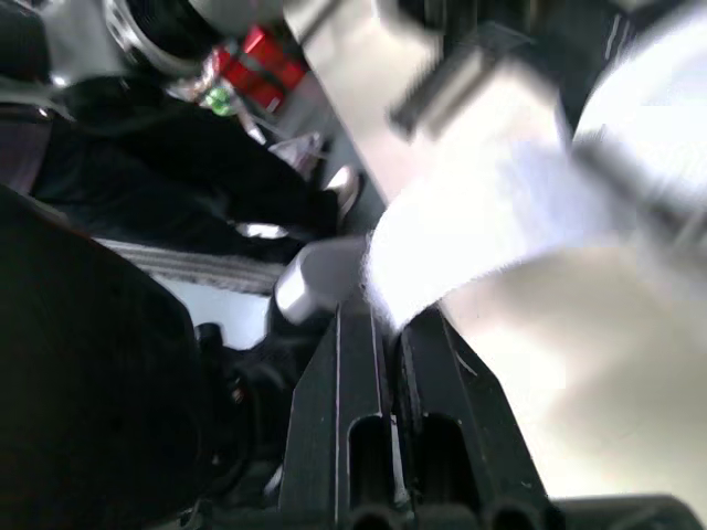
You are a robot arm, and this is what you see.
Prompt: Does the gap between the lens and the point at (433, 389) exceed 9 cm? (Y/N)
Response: N

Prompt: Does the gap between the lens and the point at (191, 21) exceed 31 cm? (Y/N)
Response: N

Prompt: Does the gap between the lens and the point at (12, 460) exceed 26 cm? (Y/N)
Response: N

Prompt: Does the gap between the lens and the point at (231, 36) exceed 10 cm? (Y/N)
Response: Y

